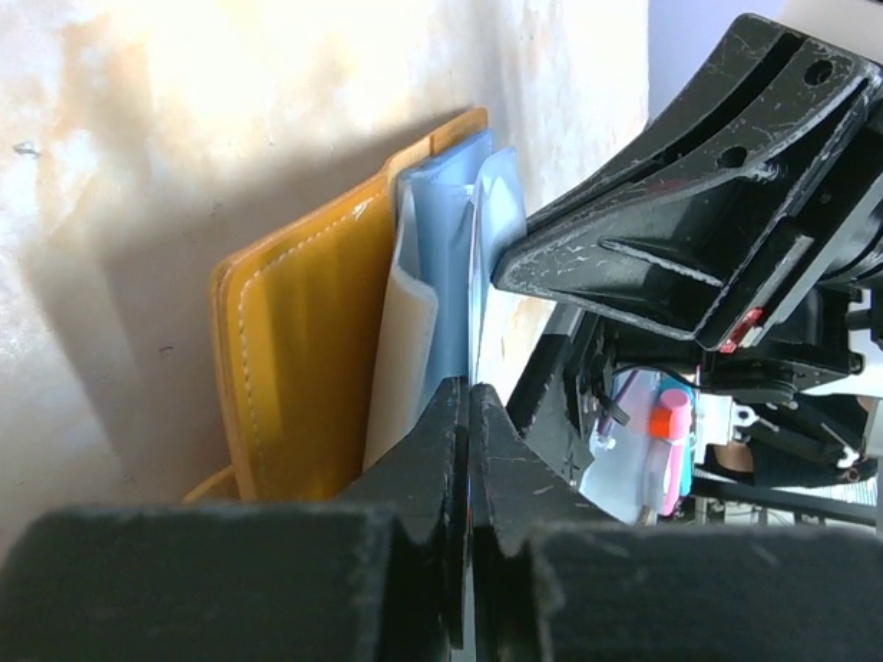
Input: Which way must you shift to be aligned with the tan cover located at 298,363: left or right?
Output: Left!
Input: From the camera, how far is the tan cover located at 298,363?
Output: 4.8 inches.
